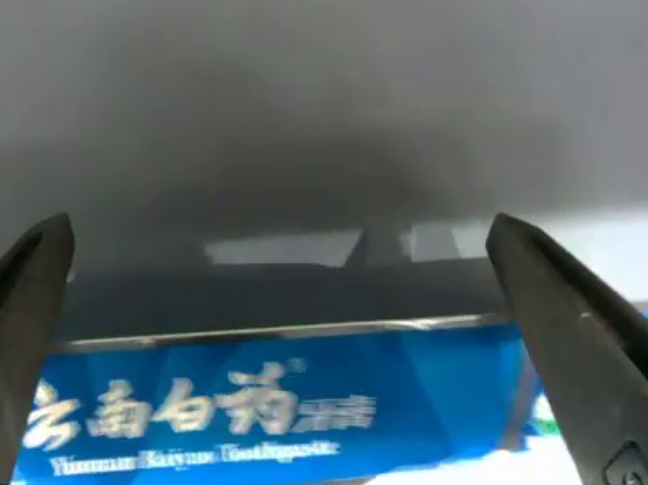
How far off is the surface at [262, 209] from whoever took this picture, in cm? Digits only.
17.0
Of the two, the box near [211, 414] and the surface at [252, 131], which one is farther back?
surface at [252, 131]
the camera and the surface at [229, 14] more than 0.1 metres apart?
yes
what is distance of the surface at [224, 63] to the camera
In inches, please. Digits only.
6.9
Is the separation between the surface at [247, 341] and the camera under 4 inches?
no
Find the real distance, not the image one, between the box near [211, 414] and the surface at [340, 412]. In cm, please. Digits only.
3.0
